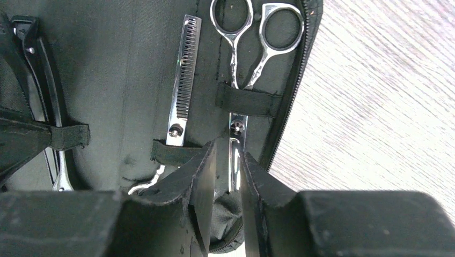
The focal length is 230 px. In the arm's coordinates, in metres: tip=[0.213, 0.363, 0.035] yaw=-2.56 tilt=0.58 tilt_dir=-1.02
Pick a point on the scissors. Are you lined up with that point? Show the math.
Scissors: at (237, 119)
Spot straight below the gripper: (224, 147)
Error right in the image ≈ 0.009 m
Error up in the image ≈ 0.021 m
Image right, in the arm's axes = (cos(yaw), sin(yaw)) = (cos(-2.56), sin(-2.56)) = (-0.836, -0.549)
Image up, in the arm's axes = (-sin(yaw), cos(yaw)) = (0.549, -0.836)
Move = error right × image right + error up × image up = 0.009 × (-0.836, -0.549) + 0.021 × (0.549, -0.836) = (0.004, -0.022) m
Goal = tip + move = (0.213, 0.363) + (0.004, -0.022) = (0.217, 0.341) m
Distance to move = √(0.004² + (-0.022)²) = 0.022 m
Lined up (within 0.02 m)? 0.022 ≥ 0.02, so no
